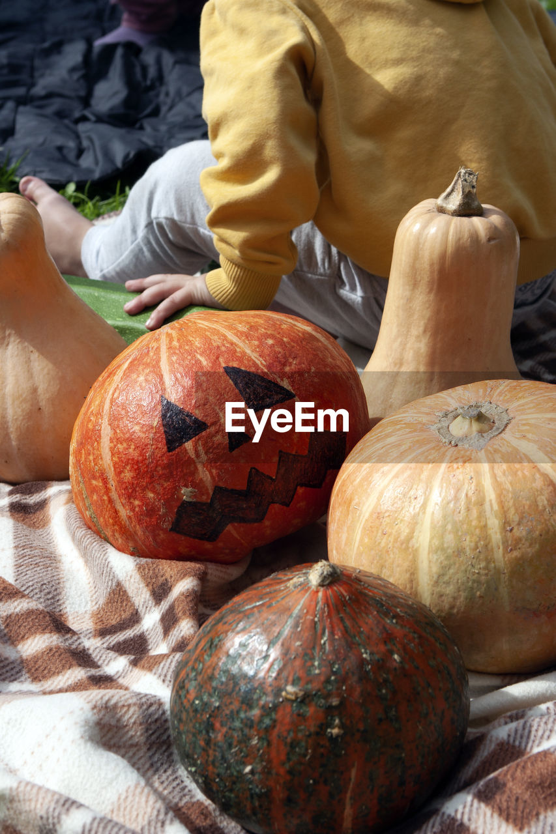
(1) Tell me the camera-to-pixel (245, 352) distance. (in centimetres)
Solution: Pixel (245, 352) sits about 88.5 cm away.
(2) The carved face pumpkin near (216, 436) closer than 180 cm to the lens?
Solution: Yes
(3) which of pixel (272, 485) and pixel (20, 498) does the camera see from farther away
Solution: Probably pixel (20, 498).
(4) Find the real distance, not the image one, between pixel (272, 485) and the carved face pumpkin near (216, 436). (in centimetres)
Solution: roughly 5.7 cm
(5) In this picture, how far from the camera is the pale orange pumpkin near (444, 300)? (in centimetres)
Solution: Estimated at 96.7 cm.
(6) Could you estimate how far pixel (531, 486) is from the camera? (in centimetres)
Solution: Roughly 76.2 cm from the viewpoint.
